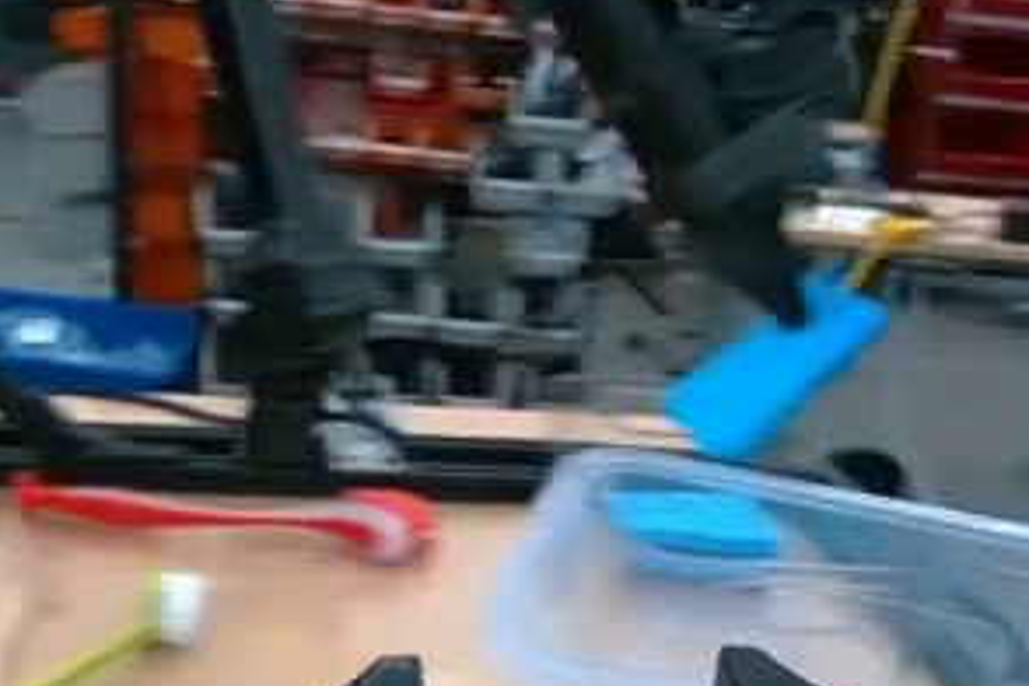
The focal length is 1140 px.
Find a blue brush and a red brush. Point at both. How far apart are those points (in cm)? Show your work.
Blue brush: at (740, 397), depth ≈ 56.5 cm
Red brush: at (383, 519), depth ≈ 68.6 cm
Gap across the image ≈ 19.5 cm
Depth gap = 68.6 - 56.5 = 12.1 cm
Straight-line distance = sqrt(gap across the image^2 + depth gap^2) = sqrt(19.5^2 + 12.1^2) = 22.9 cm
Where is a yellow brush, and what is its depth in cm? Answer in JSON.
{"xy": [173, 617], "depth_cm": 58.0}
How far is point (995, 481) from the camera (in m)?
3.200
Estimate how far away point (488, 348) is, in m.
2.449
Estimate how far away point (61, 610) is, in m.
0.615
